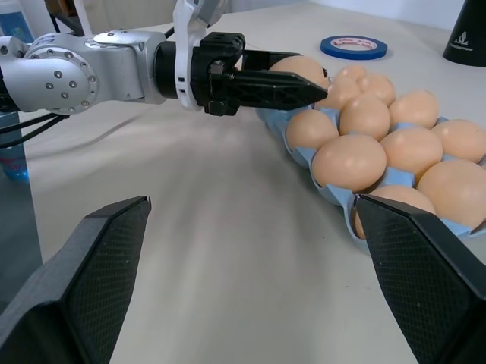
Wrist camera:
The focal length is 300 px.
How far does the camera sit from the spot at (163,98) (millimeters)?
Around 271 millimeters.
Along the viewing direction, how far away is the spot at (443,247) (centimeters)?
Around 6.5 centimeters.
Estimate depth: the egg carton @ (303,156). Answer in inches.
Around 8.8 inches.
